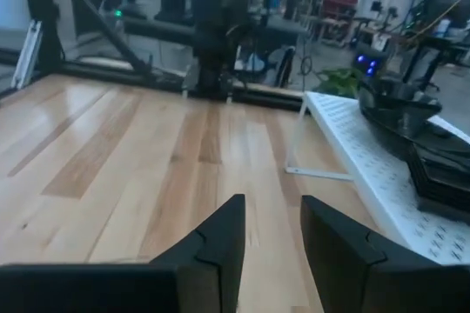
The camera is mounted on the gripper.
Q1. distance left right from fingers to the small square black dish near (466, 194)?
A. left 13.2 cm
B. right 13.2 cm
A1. B

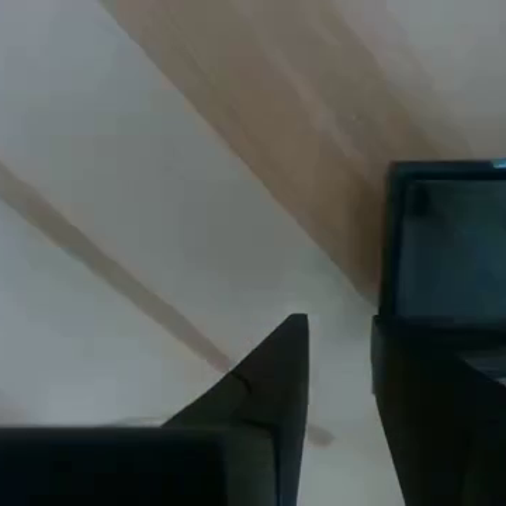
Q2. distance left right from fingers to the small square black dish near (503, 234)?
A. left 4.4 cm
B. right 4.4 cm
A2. B

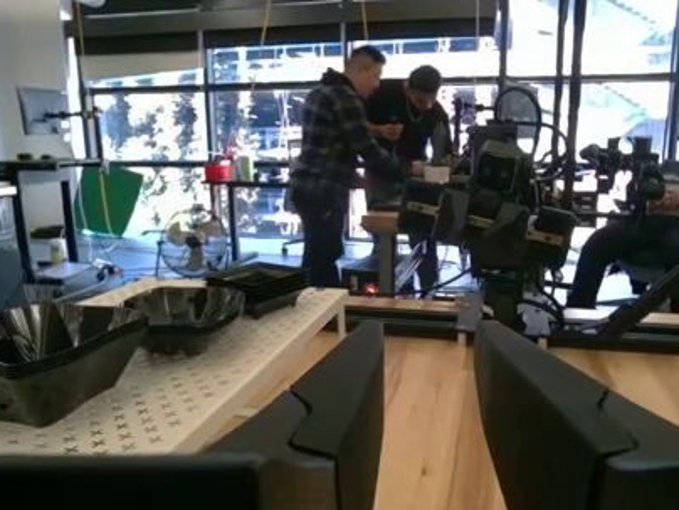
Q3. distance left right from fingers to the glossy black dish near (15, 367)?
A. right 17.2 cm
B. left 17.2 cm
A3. B

